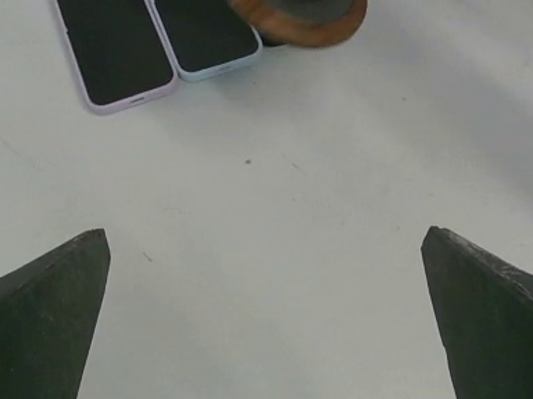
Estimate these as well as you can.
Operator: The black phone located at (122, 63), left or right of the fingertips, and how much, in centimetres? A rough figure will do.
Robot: Left 12 centimetres.
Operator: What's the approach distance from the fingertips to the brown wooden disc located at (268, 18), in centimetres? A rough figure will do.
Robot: 18 centimetres.
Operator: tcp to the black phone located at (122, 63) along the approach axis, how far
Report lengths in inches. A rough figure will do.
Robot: 11 inches.
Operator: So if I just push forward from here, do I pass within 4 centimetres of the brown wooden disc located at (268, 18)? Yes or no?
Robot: No.
